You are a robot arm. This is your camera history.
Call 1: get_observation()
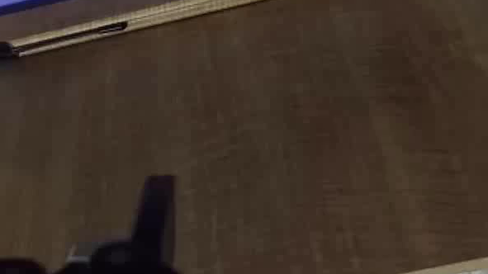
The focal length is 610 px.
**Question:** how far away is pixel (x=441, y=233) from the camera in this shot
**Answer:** around 0.281 m

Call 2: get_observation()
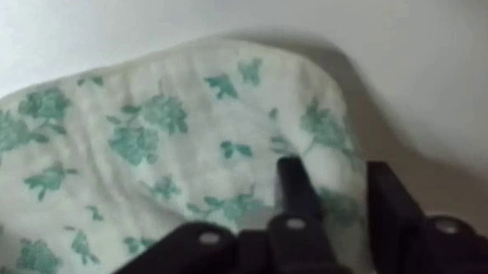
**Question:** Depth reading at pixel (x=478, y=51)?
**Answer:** around 0.180 m

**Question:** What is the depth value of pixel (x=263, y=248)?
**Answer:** around 0.128 m

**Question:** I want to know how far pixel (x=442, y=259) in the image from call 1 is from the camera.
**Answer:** around 0.271 m

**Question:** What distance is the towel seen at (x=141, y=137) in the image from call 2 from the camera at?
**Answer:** around 0.174 m

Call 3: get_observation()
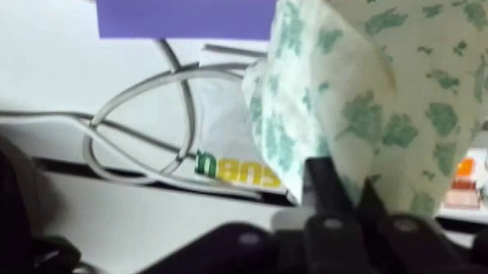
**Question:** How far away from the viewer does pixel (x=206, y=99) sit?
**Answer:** around 0.644 m

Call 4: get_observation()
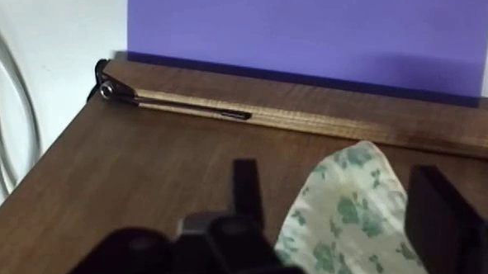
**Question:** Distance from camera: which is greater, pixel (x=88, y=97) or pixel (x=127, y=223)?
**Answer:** pixel (x=88, y=97)

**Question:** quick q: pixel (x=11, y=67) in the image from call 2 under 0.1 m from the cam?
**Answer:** nope

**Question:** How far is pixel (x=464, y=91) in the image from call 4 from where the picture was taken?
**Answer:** around 0.426 m

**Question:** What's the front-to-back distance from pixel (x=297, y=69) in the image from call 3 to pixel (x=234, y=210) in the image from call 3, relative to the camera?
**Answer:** around 0.542 m

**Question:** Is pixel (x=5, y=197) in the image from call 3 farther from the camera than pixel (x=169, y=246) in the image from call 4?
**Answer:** yep

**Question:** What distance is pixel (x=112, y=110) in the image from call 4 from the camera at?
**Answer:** around 0.435 m

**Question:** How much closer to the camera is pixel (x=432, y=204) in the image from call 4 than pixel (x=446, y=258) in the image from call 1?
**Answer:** 0.117 m

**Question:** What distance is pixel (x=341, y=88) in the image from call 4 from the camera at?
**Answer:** around 0.443 m

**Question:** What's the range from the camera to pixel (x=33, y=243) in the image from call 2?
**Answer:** around 0.179 m

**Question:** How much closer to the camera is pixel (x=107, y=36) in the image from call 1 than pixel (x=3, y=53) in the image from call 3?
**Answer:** 0.225 m

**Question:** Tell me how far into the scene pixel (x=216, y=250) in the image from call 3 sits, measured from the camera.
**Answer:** around 0.116 m

